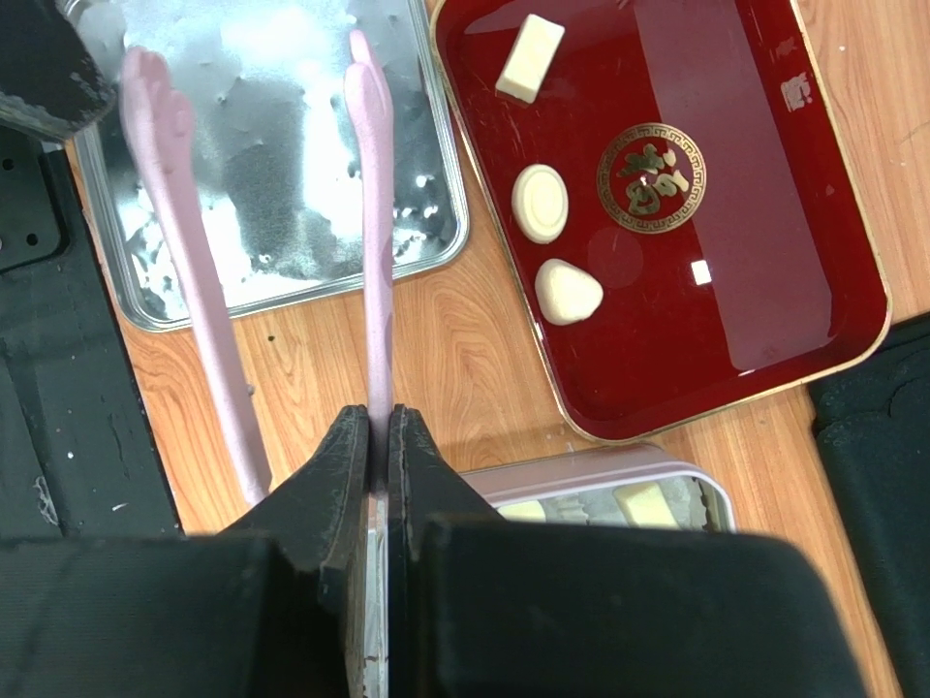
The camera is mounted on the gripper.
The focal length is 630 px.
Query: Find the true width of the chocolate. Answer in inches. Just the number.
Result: 1.1
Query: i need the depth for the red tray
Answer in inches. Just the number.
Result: 12.4
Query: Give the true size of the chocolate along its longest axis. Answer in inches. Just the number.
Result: 1.5
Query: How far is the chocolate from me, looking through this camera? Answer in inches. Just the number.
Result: 12.0
